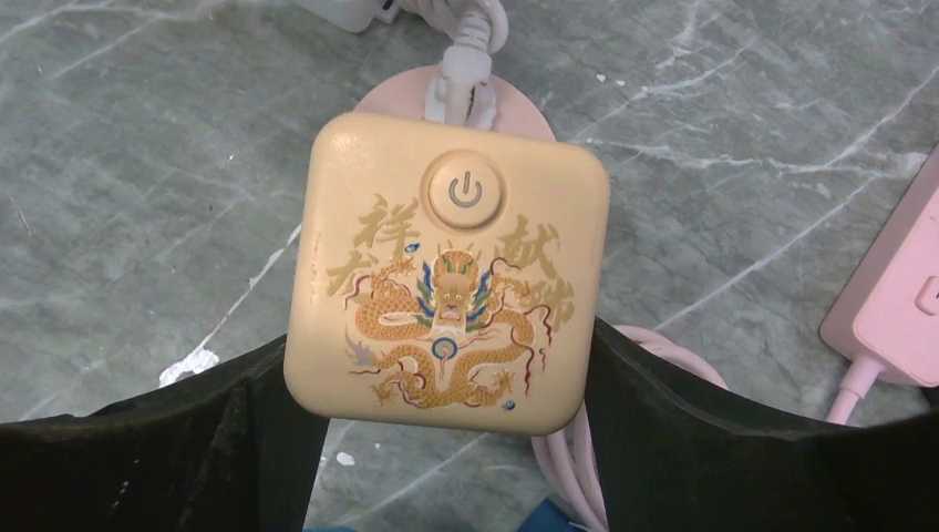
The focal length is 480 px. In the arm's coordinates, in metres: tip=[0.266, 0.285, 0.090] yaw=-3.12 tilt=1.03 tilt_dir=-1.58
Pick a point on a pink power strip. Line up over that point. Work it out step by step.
Pink power strip: at (881, 320)
Going straight down, the gripper lands at: (459, 324)
Gap right in the image: about 0.191 m
Gap up in the image: about 0.004 m
Image right, in the arm's axes = (cos(yaw), sin(yaw)) = (cos(-3.12), sin(-3.12)) = (-1.000, -0.022)
Image up, in the arm's axes = (-sin(yaw), cos(yaw)) = (0.022, -1.000)
Move = gap right * image right + gap up * image up = 0.191 * (-1.000, -0.022) + 0.004 * (0.022, -1.000) = (-0.191, -0.008) m
New position = tip + move = (0.266, 0.285) + (-0.191, -0.008) = (0.075, 0.277) m
Length of the move = sqrt((-0.191)^2 + (-0.008)^2) = 0.191 m
Lined up before the move (within 0.02 m)? 0.191 >= 0.02, so no
